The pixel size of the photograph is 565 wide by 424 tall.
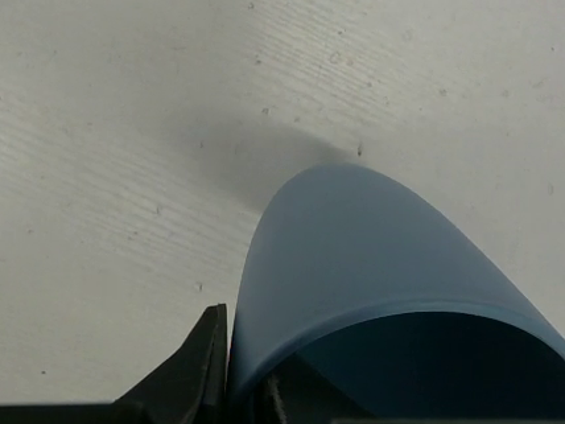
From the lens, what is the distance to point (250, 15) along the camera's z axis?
0.200 metres

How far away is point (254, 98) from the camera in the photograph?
0.212 m

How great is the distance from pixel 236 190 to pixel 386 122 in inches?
2.74

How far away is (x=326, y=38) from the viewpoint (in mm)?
208

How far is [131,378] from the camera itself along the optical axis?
0.079 metres

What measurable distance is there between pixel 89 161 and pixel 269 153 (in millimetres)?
76

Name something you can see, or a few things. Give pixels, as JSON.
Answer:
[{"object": "blue cup", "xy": [375, 250]}]

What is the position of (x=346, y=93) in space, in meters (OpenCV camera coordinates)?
(0.026, -0.049, 0.217)

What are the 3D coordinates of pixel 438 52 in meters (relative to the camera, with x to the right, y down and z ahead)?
(0.063, -0.065, 0.216)

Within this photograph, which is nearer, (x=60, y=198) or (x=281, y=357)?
(x=281, y=357)

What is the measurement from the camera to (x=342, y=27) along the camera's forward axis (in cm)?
20.7

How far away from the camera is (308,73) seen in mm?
212

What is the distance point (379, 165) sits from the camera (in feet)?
0.757

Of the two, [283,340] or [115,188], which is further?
[115,188]

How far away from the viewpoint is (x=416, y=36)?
0.213 metres

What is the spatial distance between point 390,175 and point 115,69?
124 mm

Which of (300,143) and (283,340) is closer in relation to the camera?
(283,340)

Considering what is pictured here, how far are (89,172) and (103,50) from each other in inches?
1.98
